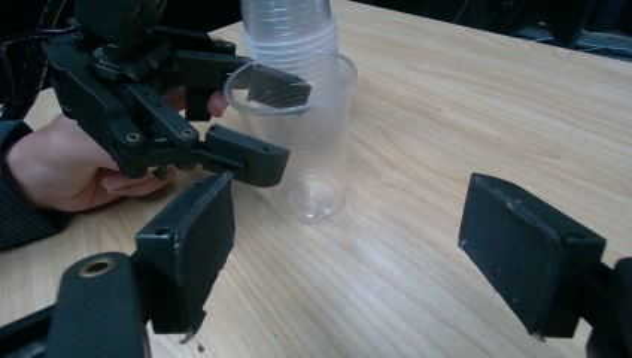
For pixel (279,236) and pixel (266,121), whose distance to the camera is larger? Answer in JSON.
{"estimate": "pixel (279,236)"}
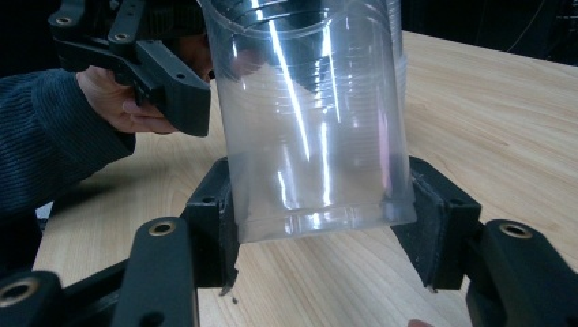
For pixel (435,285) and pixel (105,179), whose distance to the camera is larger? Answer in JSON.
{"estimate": "pixel (105,179)"}
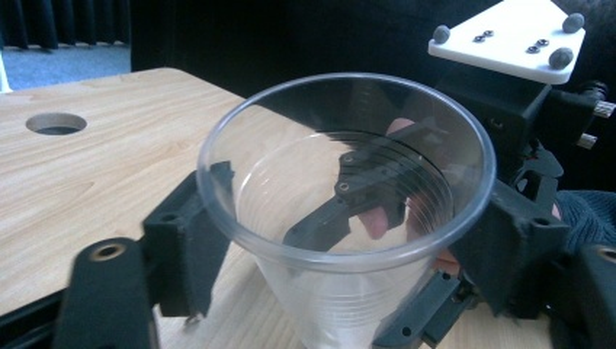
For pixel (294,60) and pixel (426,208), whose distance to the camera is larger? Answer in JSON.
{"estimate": "pixel (294,60)"}
